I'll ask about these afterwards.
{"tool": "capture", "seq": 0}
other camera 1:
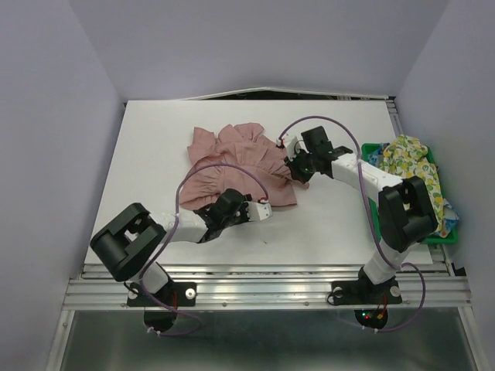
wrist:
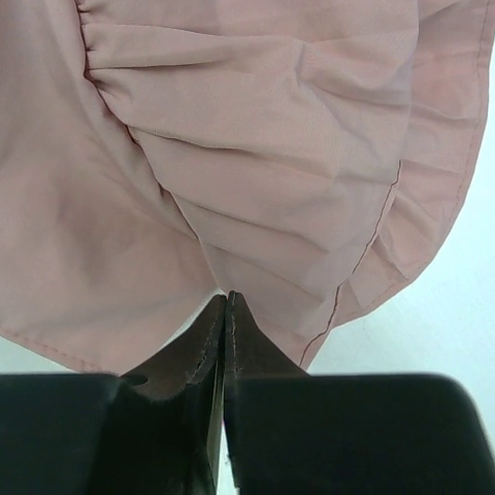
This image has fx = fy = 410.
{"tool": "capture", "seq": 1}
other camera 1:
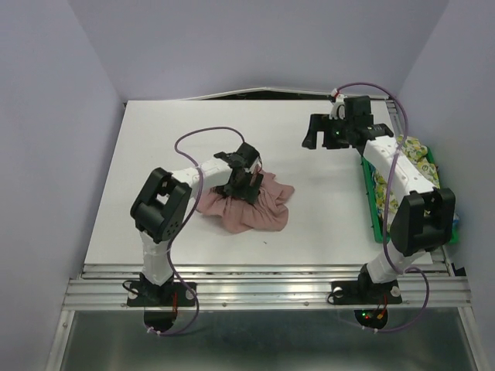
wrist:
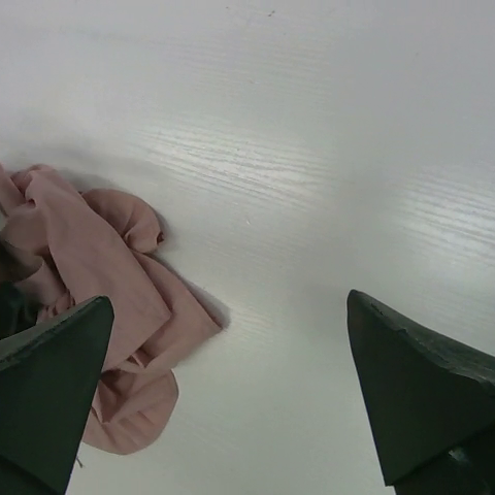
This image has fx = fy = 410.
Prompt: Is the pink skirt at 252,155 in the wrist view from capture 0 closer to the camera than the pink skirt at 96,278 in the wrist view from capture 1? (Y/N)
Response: Y

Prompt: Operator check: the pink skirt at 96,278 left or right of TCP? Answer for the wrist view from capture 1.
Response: left

